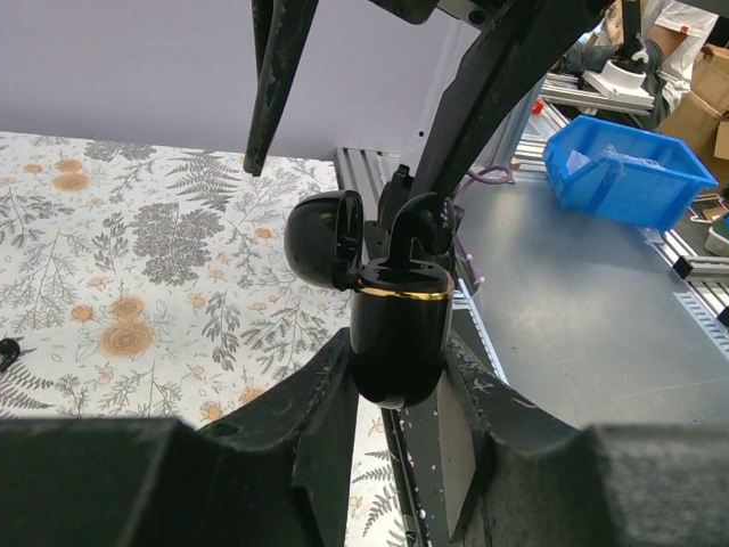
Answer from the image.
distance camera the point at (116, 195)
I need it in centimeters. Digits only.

64.1

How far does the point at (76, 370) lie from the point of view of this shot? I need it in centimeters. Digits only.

44.9

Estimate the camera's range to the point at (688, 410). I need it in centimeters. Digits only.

52.3

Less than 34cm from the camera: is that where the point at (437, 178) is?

Yes.

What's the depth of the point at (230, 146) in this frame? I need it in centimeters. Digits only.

80.0

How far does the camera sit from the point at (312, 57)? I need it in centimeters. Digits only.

73.0

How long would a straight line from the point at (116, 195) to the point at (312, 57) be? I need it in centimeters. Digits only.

33.4

